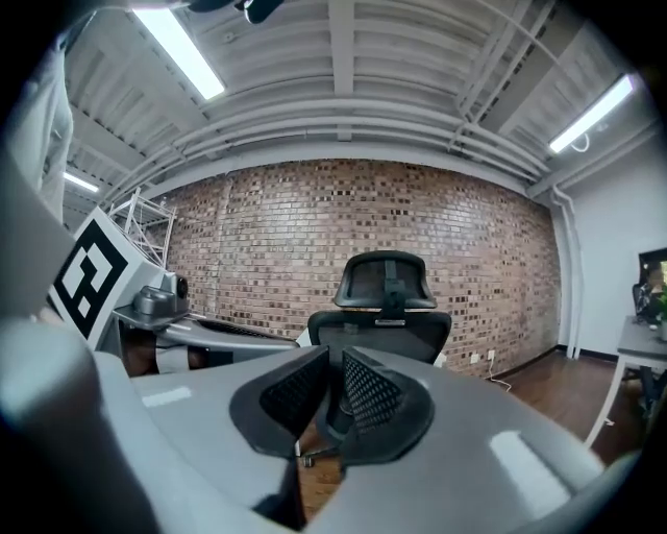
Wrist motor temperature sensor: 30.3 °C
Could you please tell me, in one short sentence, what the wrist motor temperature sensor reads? The wrist motor temperature sensor reads 30.3 °C.
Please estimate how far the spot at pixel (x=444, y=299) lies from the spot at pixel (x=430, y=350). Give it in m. 0.96 m
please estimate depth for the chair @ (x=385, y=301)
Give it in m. 0.44 m
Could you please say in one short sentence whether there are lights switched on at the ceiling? Yes, there are bright tube lights on at the ceiling.
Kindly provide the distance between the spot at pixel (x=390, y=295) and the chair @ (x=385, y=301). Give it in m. 0.02 m
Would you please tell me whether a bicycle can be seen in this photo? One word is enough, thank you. No
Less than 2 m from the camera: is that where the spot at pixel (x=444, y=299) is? Yes
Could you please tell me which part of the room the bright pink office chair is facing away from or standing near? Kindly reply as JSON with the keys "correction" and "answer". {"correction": "The office chair is black, not bright pink.", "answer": "It stands near the brick wall."}
